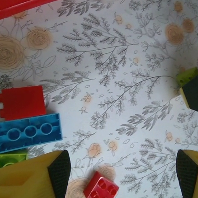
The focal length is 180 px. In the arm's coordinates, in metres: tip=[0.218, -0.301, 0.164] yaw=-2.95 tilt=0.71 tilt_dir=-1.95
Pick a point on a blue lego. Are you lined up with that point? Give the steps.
Blue lego: pixel (28, 131)
Where the gripper would land, going straight down: (74, 134)
Offset right in the picture ≈ -0.052 m
Offset up in the picture ≈ 0.007 m
Picture right, in the arm's axes = (cos(yaw), sin(yaw)) = (cos(-2.95), sin(-2.95)) = (-0.982, -0.190)
Picture up, in the arm's axes = (-sin(yaw), cos(yaw)) = (0.190, -0.982)
Move = offset right × picture right + offset up × picture up = -0.052 × (-0.982, -0.190) + 0.007 × (0.190, -0.982) = (0.052, 0.003) m
Target = tip + move = (0.218, -0.301) + (0.052, 0.003) = (0.270, -0.298) m
Length of the move = √(0.052² + 0.003²) = 0.052 m
Lined up (within 0.02 m)? 0.052 ≥ 0.02, so no
